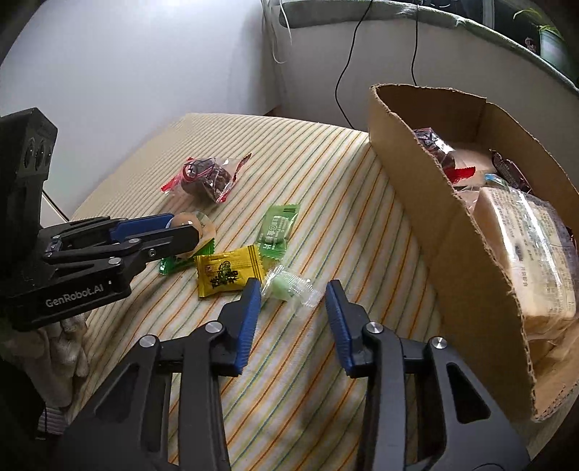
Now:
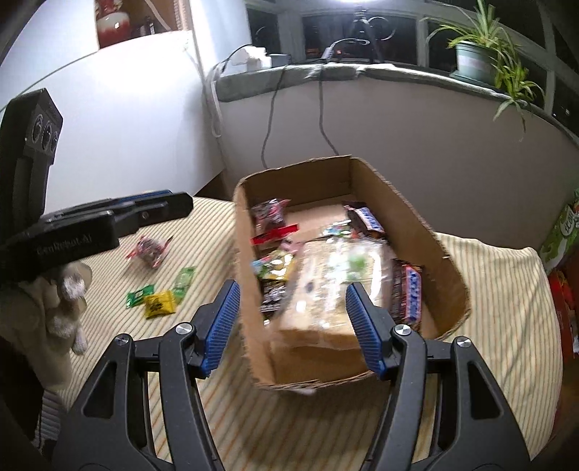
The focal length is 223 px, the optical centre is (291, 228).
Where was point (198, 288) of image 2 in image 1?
[309, 244]
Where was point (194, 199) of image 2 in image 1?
[268, 118]
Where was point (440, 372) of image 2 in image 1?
on the gripper
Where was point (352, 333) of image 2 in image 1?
[563, 315]
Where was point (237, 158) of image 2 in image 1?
[299, 91]
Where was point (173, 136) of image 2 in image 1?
[227, 56]
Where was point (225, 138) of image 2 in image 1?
[286, 68]
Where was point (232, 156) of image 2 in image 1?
[292, 89]
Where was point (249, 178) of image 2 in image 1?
[381, 87]
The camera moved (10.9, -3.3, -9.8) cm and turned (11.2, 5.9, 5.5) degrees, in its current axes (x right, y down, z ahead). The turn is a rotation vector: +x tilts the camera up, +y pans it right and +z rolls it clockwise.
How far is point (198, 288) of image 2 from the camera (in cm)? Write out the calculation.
Same point in image 1: (309, 244)
Lens distortion: too large to triangulate
Depth ≈ 24.0 cm
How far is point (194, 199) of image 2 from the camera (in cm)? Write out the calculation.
Same point in image 1: (268, 118)
Lens distortion: too large to triangulate
Depth ≈ 38.5 cm
